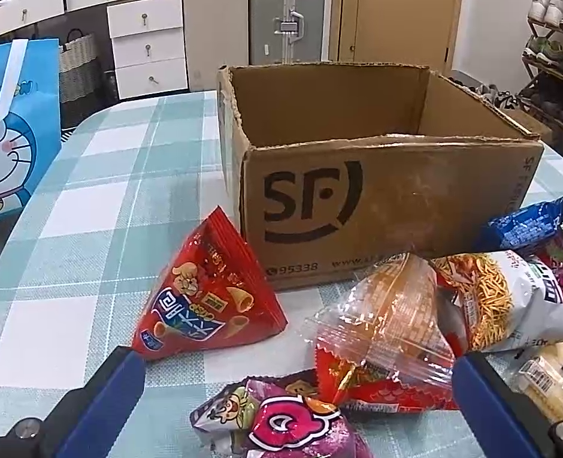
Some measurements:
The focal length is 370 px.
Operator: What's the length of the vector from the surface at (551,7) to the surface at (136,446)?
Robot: roughly 194 centimetres
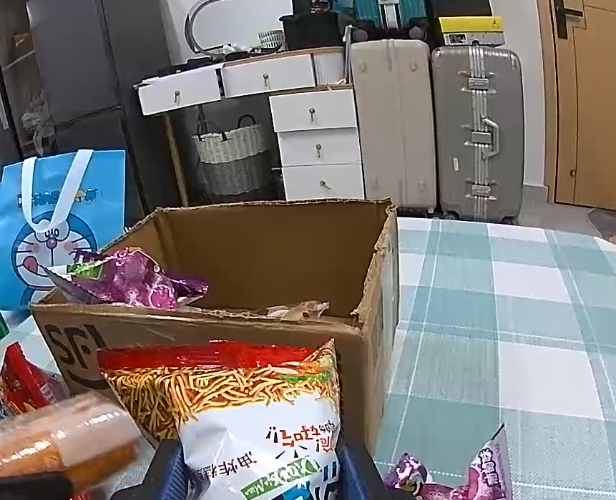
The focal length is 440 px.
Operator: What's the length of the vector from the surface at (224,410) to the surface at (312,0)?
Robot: roughly 183 centimetres
